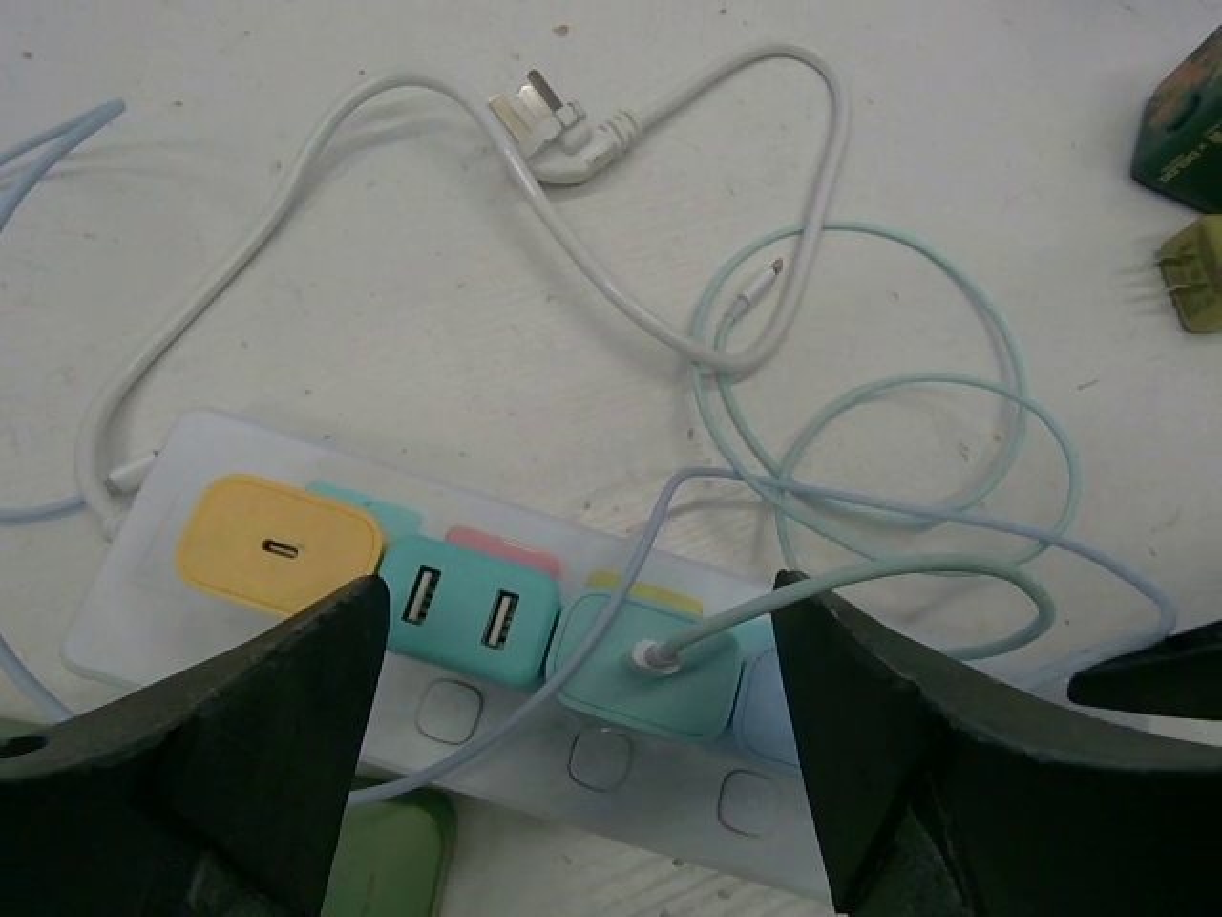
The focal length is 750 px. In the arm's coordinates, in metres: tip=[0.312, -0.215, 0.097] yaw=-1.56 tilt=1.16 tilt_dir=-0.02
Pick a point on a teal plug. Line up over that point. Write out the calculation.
Teal plug: pixel (640, 669)
Spot straight below the gripper: (578, 603)
Error right in the image ≈ 0.014 m
Error up in the image ≈ -0.014 m
Image right, in the arm's axes = (cos(yaw), sin(yaw)) = (cos(-1.56), sin(-1.56)) = (0.011, -1.000)
Image up, in the arm's axes = (-sin(yaw), cos(yaw)) = (1.000, 0.011)
Move = error right × image right + error up × image up = 0.014 × (0.011, -1.000) + (-0.014) × (1.000, 0.011) = (-0.014, -0.014) m
New position = tip + move = (0.312, -0.215) + (-0.014, -0.014) = (0.298, -0.229) m
Distance to move = √((-0.014)² + (-0.014)²) = 0.01980 m
Lined up before moving (within 0.02 m)? 0.01980 < 0.02, so yes
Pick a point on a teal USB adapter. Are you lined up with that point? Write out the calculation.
Teal USB adapter: pixel (459, 612)
Spot straight below the gripper: (578, 603)
Error right in the image ≈ -0.027 m
Error up in the image ≈ -0.002 m
Image right, in the arm's axes = (cos(yaw), sin(yaw)) = (cos(-1.56), sin(-1.56)) = (0.011, -1.000)
Image up, in the arm's axes = (-sin(yaw), cos(yaw)) = (1.000, 0.011)
Move = error right × image right + error up × image up = -0.027 × (0.011, -1.000) + (-0.002) × (1.000, 0.011) = (-0.002, 0.027) m
New position = tip + move = (0.312, -0.215) + (-0.002, 0.027) = (0.310, -0.188) m
Distance to move = √((-0.002)² + 0.027²) = 0.027 m
Lined up (within 0.02 m)? 0.027 ≥ 0.02, so no
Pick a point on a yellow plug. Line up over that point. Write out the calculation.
Yellow plug: pixel (277, 545)
Spot straight below the gripper: (578, 603)
Error right in the image ≈ -0.068 m
Error up in the image ≈ 0.012 m
Image right, in the arm's axes = (cos(yaw), sin(yaw)) = (cos(-1.56), sin(-1.56)) = (0.011, -1.000)
Image up, in the arm's axes = (-sin(yaw), cos(yaw)) = (1.000, 0.011)
Move = error right × image right + error up × image up = -0.068 × (0.011, -1.000) + 0.012 × (1.000, 0.011) = (0.011, 0.068) m
New position = tip + move = (0.312, -0.215) + (0.011, 0.068) = (0.323, -0.147) m
Distance to move = √(0.011² + 0.068²) = 0.069 m
Lined up before moving (within 0.02 m)? 0.069 ≥ 0.02, so no
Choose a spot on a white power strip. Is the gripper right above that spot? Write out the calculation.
White power strip: pixel (144, 497)
Spot straight below the gripper: (578, 603)
Error right in the image ≈ -0.122 m
Error up in the image ≈ 0.033 m
Image right, in the arm's axes = (cos(yaw), sin(yaw)) = (cos(-1.56), sin(-1.56)) = (0.011, -1.000)
Image up, in the arm's axes = (-sin(yaw), cos(yaw)) = (1.000, 0.011)
Move = error right × image right + error up × image up = -0.122 × (0.011, -1.000) + 0.033 × (1.000, 0.011) = (0.032, 0.122) m
New position = tip + move = (0.312, -0.215) + (0.032, 0.122) = (0.344, -0.093) m
Distance to move = √(0.032² + 0.122²) = 0.126 m
Lined up (within 0.02 m)? 0.126 ≥ 0.02, so no
